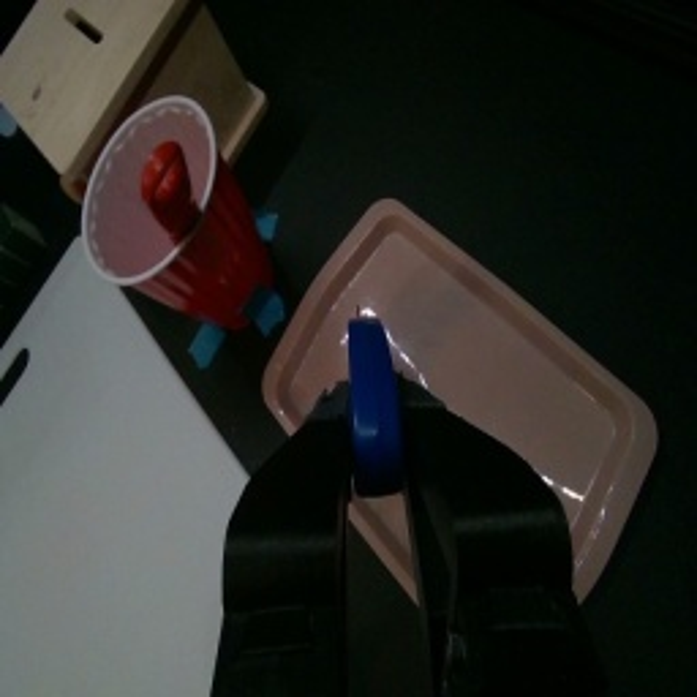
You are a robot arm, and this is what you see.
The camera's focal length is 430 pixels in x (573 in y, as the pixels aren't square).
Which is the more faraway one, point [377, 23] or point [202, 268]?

point [377, 23]

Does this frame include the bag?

no

